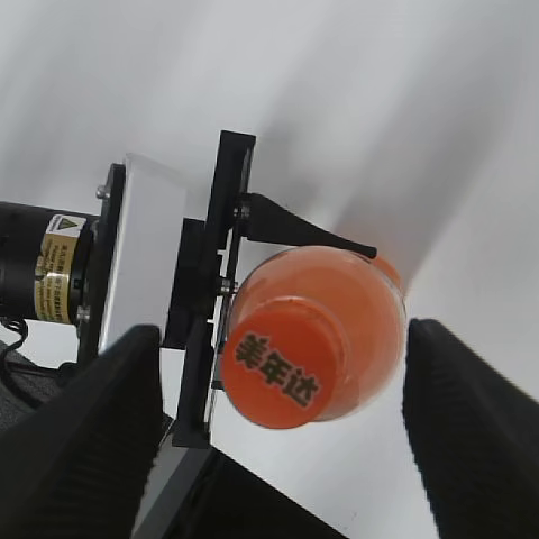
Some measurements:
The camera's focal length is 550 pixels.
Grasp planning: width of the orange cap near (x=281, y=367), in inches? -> The orange cap near (x=281, y=367): about 1.1 inches.
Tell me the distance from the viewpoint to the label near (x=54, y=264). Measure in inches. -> The camera is 9.9 inches from the label near (x=54, y=264).
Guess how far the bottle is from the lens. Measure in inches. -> Close to 5.2 inches.
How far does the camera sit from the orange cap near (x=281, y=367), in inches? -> The camera is 5.1 inches from the orange cap near (x=281, y=367).
